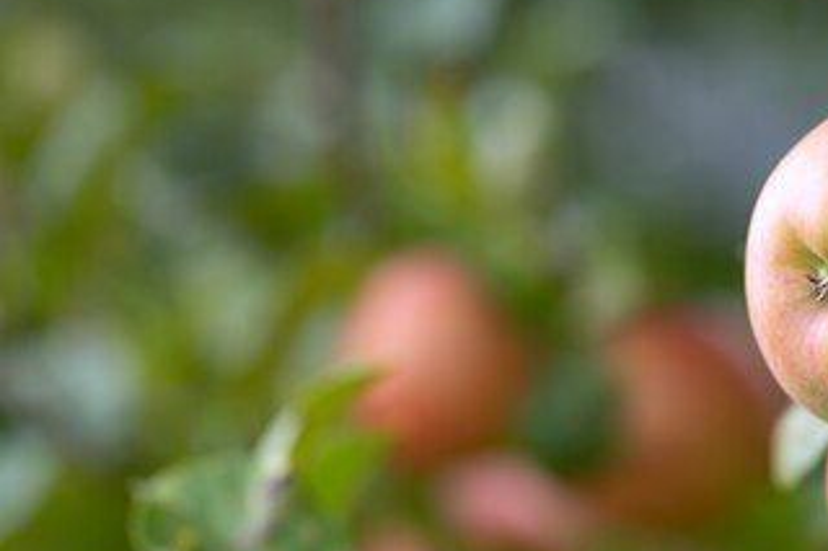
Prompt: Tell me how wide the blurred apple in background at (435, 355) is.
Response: Edge to edge, the blurred apple in background at (435, 355) spans 70 millimeters.

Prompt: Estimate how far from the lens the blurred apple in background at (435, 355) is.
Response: Judging by eye, the blurred apple in background at (435, 355) is 1140 millimeters from the camera.

